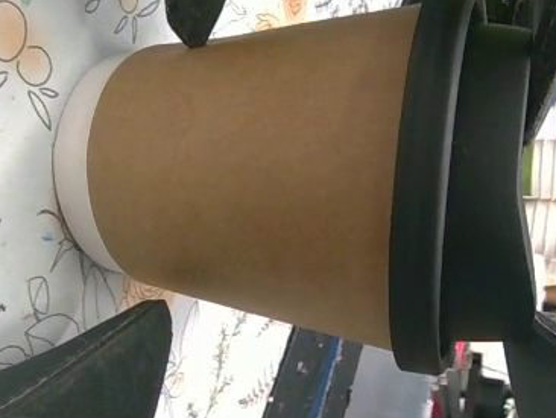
Is the spot at pixel (181, 415) nearer to the camera than the spot at pixel (131, 98), or the other way round?
The spot at pixel (131, 98).
Estimate depth: the spot at pixel (135, 151). [cm]
13.8 centimeters.
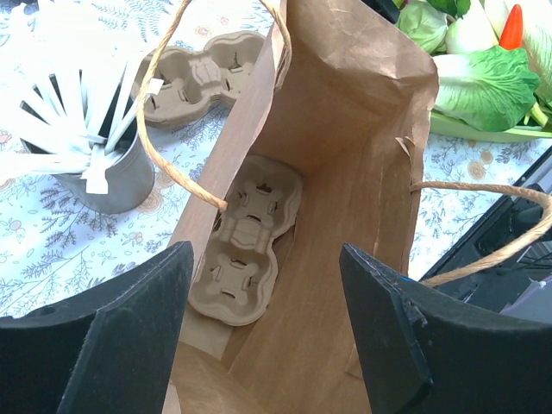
Is the spot at pixel (277, 153) nearer to the camera than the spot at pixel (487, 34), or the other way round?
The spot at pixel (277, 153).
Estimate depth: the spot at pixel (304, 36). [cm]
25.2 centimeters.
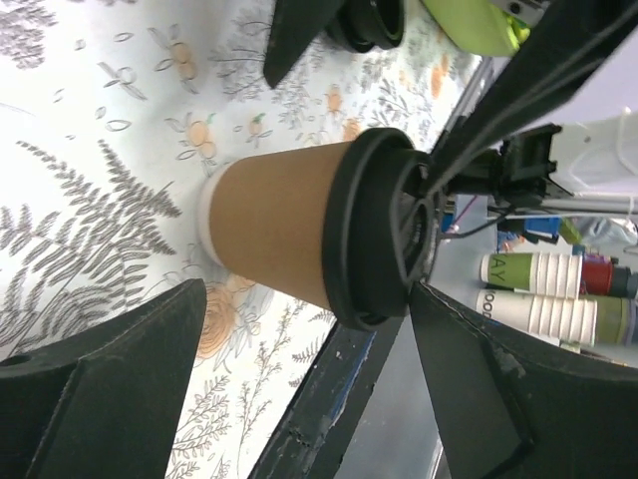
Is the spot at pixel (590, 74) nearer to the camera than the spot at pixel (52, 436), or the other way round?
The spot at pixel (52, 436).
Estimate depth: the spot at pixel (498, 177). [cm]
48.3 centimeters.
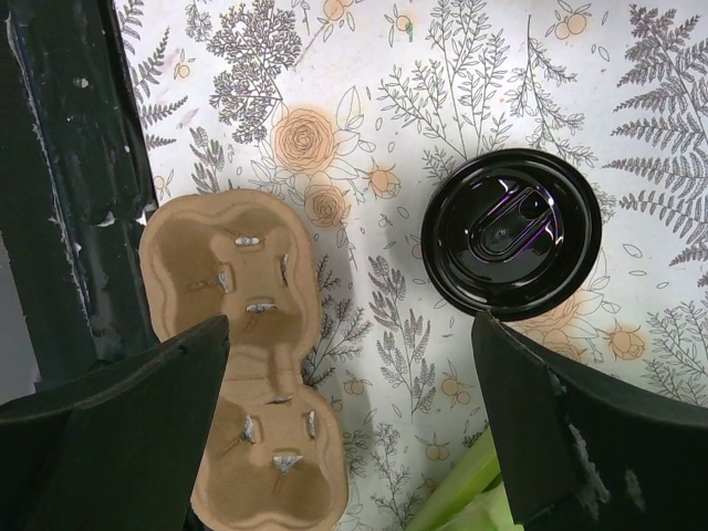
Is the spot at pixel (477, 175) nearer to the camera than the spot at pixel (45, 461), or the other way round?
The spot at pixel (45, 461).
Estimate depth: the spot at pixel (132, 269). [cm]
30.8 centimeters.
